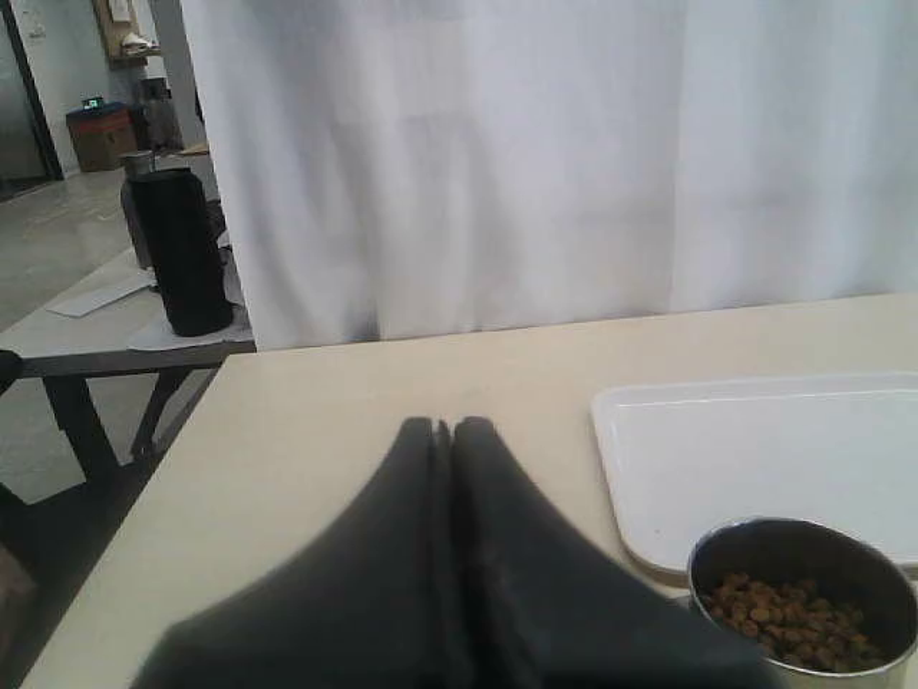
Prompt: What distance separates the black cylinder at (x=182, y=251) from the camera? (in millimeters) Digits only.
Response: 840

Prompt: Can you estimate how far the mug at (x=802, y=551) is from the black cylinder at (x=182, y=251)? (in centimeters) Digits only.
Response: 71.9

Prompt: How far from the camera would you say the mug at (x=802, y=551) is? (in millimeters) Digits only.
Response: 352

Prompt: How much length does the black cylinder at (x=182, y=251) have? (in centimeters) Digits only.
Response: 20.2

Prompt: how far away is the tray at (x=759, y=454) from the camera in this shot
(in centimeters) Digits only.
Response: 51.7

